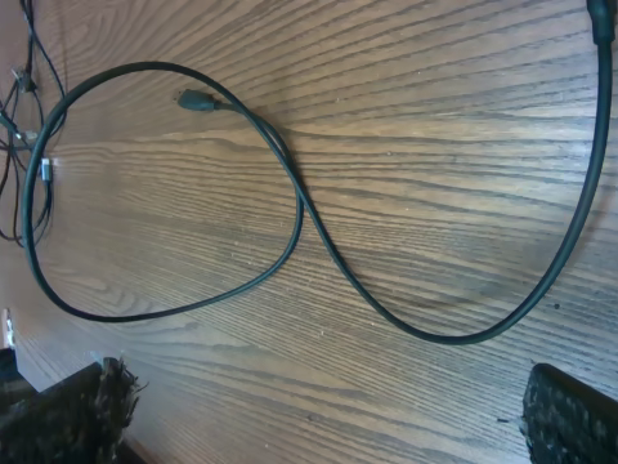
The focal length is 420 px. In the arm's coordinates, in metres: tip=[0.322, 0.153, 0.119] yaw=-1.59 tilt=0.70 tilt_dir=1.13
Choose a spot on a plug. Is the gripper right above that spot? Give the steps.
Plug: pixel (196, 101)
Spot straight below the gripper: (502, 269)
Gap right in the picture ≈ -0.229 m
Gap up in the picture ≈ 0.095 m
Picture right, in the arm's axes = (cos(yaw), sin(yaw)) = (cos(-1.59), sin(-1.59)) = (-0.019, -1.000)
Picture up, in the arm's axes = (-sin(yaw), cos(yaw)) = (1.000, -0.019)
Move = gap right * picture right + gap up * picture up = -0.229 * (-0.019, -1.000) + 0.095 * (1.000, -0.019) = (0.099, 0.227) m
Target = tip + move = (0.322, 0.153) + (0.099, 0.227) = (0.421, 0.380) m
Length of the move = sqrt(0.099^2 + 0.227^2) = 0.248 m
Lined up (within 0.02 m)? 0.248 >= 0.02, so no
